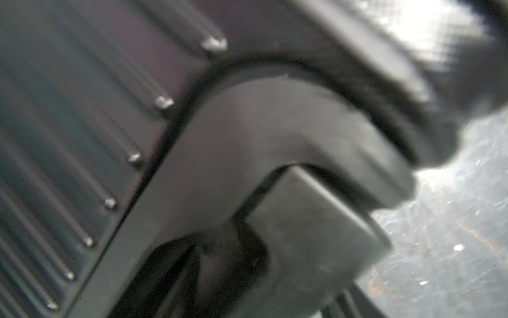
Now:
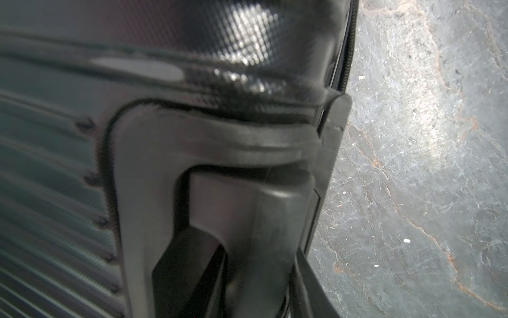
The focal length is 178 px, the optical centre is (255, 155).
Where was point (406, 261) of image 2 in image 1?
[458, 276]
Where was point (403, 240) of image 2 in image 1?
[453, 248]
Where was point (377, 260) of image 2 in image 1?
[423, 276]
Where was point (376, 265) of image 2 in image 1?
[423, 282]
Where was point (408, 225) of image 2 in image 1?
[458, 228]
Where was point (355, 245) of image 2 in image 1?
[396, 257]
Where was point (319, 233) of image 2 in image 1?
hidden
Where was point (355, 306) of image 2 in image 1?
out of view
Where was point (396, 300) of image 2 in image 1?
out of view
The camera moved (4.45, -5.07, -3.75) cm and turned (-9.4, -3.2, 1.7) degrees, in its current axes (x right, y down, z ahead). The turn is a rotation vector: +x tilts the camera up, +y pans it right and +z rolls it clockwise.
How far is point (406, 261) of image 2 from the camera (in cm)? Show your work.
In image 1: (458, 276)
Lens distortion: small, but non-square pixels can throw off triangulation
Depth ≈ 26.0 cm
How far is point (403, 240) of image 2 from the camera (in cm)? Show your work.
In image 1: (453, 248)
Lens distortion: small, but non-square pixels can throw off triangulation
Depth ≈ 25.4 cm
